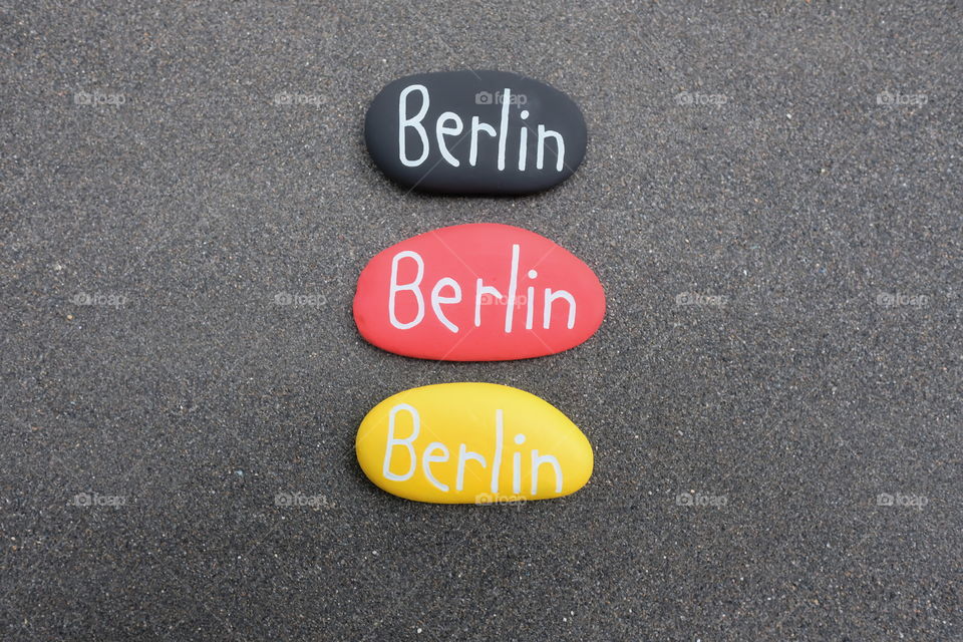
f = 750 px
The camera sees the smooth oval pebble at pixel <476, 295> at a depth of 0.225 meters.
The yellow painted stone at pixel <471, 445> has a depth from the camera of 0.221 meters.
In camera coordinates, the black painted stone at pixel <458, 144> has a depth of 0.225 meters.
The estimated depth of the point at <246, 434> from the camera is 0.228 meters.
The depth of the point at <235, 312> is 0.228 meters.
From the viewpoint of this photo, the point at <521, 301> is 0.226 meters away.
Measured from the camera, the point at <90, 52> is 0.232 meters away.
